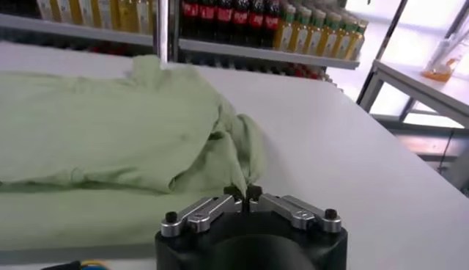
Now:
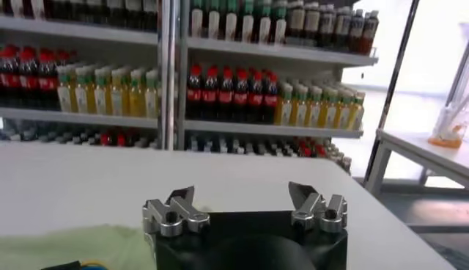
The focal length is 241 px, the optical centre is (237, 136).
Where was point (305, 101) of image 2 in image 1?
[307, 26]
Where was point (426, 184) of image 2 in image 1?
[405, 121]
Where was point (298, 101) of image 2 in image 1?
[299, 25]
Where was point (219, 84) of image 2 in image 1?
[218, 0]
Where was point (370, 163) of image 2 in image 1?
[360, 96]
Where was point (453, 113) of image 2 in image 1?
[452, 45]
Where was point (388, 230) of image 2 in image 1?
[377, 139]
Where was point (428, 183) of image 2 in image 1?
[406, 119]
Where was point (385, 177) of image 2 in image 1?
[370, 111]
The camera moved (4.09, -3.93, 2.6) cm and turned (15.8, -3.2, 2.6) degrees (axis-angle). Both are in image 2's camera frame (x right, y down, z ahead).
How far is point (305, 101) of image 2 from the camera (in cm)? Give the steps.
In image 1: (307, 26)
Lens distortion: small
With the camera's turn undone = (307, 26) rotated by (-15.8, 3.2, -2.6) degrees = (312, 95)
Parallax in x = 312 − 305 = 7 px, too small to triangulate
Depth by eye ≈ 114.9 cm
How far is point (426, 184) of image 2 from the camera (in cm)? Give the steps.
In image 1: (405, 121)
Lens distortion: small
With the camera's turn undone = (405, 121) rotated by (-15.8, 3.2, -2.6) degrees = (430, 181)
Parallax in x = 430 − 426 = 4 px, too small to triangulate
Depth by eye ≈ 212.0 cm
